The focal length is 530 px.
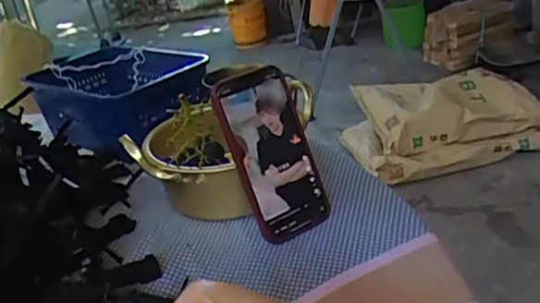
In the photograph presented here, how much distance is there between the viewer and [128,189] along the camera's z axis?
633 mm

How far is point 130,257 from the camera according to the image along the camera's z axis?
0.517 m

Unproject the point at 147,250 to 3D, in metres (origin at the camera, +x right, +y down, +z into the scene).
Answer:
(-0.119, 0.097, 0.519)

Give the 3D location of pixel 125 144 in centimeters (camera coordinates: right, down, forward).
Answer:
(-14.6, -0.7, 54.0)

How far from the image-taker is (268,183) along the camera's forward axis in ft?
1.657

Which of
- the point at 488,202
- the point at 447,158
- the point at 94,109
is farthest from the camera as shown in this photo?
the point at 447,158

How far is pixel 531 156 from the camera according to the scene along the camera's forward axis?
2.134 m

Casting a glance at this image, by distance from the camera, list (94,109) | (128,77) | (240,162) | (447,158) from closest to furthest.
(240,162)
(94,109)
(128,77)
(447,158)

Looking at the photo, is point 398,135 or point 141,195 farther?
point 398,135

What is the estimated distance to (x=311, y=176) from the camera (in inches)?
20.80

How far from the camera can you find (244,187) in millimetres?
506

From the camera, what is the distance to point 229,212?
1.795 ft

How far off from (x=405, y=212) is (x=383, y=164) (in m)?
1.531

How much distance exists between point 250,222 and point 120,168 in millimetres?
228

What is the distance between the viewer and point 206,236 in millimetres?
535

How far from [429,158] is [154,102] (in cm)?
162.9

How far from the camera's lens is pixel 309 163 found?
20.69 inches

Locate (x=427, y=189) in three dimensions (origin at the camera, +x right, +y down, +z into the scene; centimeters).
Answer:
(59.8, 14.6, 202.6)

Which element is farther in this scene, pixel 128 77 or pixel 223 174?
pixel 128 77

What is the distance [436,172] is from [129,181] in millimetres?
1672

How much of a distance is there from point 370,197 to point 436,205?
1471mm

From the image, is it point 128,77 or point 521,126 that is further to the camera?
point 521,126

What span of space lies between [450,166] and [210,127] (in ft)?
5.764
